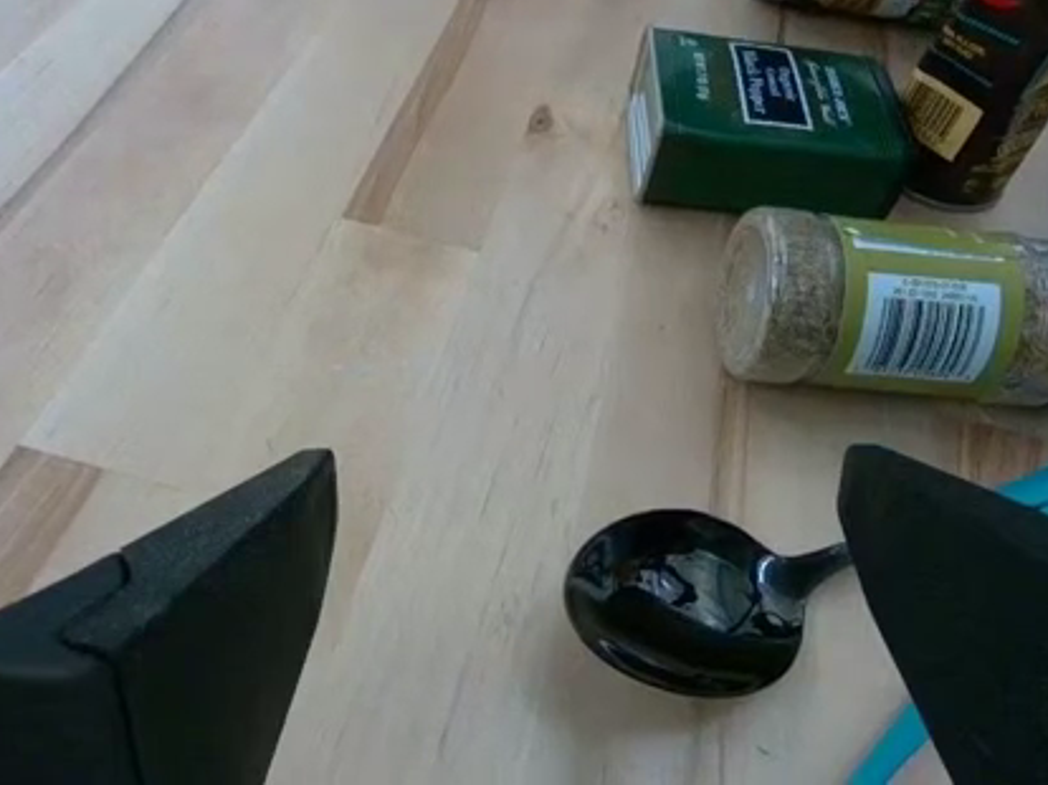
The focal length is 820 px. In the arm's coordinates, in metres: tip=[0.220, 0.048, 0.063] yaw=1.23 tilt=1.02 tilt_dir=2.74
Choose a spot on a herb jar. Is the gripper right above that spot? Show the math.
Herb jar: at (940, 312)
Going straight down, the gripper lands at: (530, 663)
Gap right in the image ≈ 0.095 m
Gap up in the image ≈ 0.072 m
Image right, in the arm's axes = (cos(yaw), sin(yaw)) = (cos(1.23), sin(1.23)) = (0.334, 0.942)
Image up, in the arm's axes = (-sin(yaw), cos(yaw)) = (-0.942, 0.334)
Move = gap right × image right + gap up × image up = 0.095 × (0.334, 0.942) + 0.072 × (-0.942, 0.334) = (-0.036, 0.114) m
Goal = tip + move = (0.220, 0.048) + (-0.036, 0.114) = (0.184, 0.162) m
Distance to move = √((-0.036)² + 0.114²) = 0.120 m
Lined up (within 0.02 m)? 0.120 ≥ 0.02, so no
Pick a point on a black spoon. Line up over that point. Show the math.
Black spoon: at (687, 598)
Going straight down, the gripper lands at: (530, 663)
Gap right in the image ≈ 0.029 m
Gap up in the image ≈ 0.006 m
Image right, in the arm's axes = (cos(yaw), sin(yaw)) = (cos(1.23), sin(1.23)) = (0.334, 0.942)
Image up, in the arm's axes = (-sin(yaw), cos(yaw)) = (-0.942, 0.334)
Move = gap right × image right + gap up × image up = 0.029 × (0.334, 0.942) + 0.006 × (-0.942, 0.334) = (0.004, 0.029) m
Goal = tip + move = (0.220, 0.048) + (0.004, 0.029) = (0.224, 0.077) m
Distance to move = √(0.004² + 0.029²) = 0.029 m
Lined up to begin with (within 0.02 m)? 0.029 ≥ 0.02, so no
